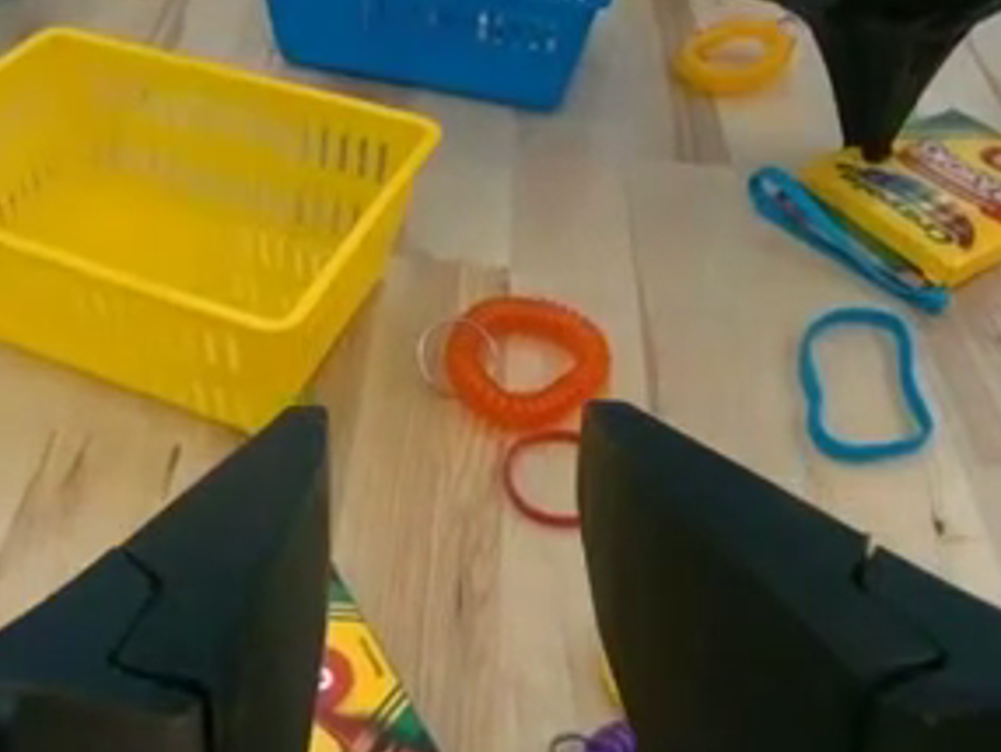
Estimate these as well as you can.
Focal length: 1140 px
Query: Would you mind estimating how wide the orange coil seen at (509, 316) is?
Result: roughly 50 mm
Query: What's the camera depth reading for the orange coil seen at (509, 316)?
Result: roughly 371 mm
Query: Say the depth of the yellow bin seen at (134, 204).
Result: roughly 415 mm
